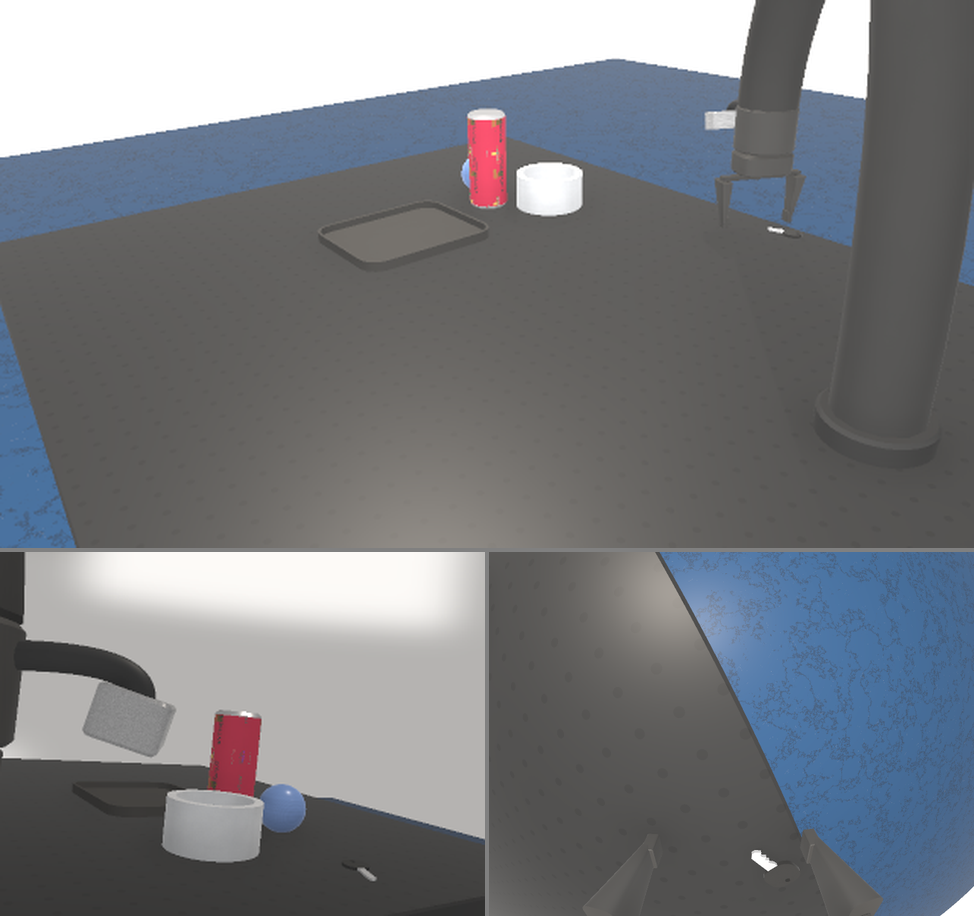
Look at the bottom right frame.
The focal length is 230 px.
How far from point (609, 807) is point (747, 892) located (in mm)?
113

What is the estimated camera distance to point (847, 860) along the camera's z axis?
1.16m

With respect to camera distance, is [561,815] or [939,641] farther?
[939,641]

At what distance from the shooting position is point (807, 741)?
3.175 ft

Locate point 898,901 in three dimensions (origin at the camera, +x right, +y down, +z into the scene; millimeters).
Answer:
(1600, 1573, 1381)

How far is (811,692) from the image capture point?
3.005 feet

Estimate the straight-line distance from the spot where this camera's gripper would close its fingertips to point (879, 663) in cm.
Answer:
109.7

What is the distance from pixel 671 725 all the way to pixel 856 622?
1.05 metres

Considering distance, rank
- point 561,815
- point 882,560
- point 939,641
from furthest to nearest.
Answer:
point 939,641, point 882,560, point 561,815

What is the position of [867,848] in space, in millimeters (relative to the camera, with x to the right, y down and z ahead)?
(851, 710, 1149)

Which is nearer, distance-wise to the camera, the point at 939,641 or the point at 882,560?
the point at 882,560

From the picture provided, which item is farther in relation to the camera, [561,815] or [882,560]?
[882,560]

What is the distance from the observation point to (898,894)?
1.34 m

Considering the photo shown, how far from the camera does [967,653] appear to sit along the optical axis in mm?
856

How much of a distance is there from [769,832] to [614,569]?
17.0 centimetres

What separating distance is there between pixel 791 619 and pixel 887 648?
0.49 m

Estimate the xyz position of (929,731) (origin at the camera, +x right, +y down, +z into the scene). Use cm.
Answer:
(111.8, -1.1, 97.3)

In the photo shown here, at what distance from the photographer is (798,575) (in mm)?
792

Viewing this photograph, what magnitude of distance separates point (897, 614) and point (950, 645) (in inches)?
18.34

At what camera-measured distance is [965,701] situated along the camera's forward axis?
3.054 ft

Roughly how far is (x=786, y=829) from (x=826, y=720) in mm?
912

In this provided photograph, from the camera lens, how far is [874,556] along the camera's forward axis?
75.0cm

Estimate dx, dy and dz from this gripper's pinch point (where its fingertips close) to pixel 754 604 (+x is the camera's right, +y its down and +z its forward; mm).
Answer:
(95, -578, 705)

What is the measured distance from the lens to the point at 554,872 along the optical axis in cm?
13.9

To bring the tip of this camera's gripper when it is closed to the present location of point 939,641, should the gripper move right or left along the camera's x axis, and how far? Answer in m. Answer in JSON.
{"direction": "right", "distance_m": 1.162}

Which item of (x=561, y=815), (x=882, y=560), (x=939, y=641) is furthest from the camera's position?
(x=939, y=641)
